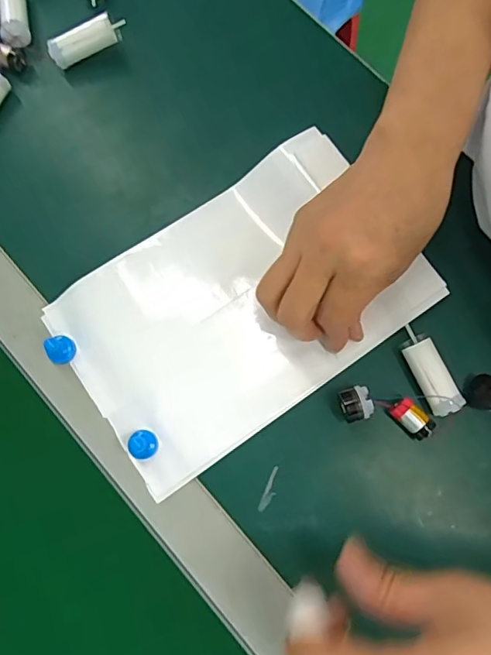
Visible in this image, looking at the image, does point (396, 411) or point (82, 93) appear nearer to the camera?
point (396, 411)

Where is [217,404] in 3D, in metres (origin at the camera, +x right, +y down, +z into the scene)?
(-0.019, 0.052, 0.349)

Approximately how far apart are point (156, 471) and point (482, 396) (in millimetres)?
215

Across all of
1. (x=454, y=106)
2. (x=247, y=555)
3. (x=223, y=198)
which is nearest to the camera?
(x=454, y=106)

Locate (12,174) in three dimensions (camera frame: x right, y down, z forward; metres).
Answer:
(-0.176, -0.116, 0.388)

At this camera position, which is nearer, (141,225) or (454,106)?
(454,106)

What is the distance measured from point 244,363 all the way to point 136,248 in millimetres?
110

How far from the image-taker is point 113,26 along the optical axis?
381 mm

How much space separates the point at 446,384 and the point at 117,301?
0.740 feet

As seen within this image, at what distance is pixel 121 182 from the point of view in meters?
0.38

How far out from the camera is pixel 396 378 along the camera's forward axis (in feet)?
1.12

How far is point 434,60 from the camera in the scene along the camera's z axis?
298mm

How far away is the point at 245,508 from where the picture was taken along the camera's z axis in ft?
1.08

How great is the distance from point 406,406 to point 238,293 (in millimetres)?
136

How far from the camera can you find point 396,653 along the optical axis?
0.20 metres

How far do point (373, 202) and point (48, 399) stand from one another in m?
0.25

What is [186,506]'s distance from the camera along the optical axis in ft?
1.09

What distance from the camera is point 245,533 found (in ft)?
1.06

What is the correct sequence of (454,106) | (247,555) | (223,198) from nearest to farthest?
(454,106), (247,555), (223,198)

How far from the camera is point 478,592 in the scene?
220mm

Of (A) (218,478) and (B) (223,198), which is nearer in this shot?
(A) (218,478)

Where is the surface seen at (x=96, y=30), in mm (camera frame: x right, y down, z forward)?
(-110, -219, 379)

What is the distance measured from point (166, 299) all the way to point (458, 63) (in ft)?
0.76
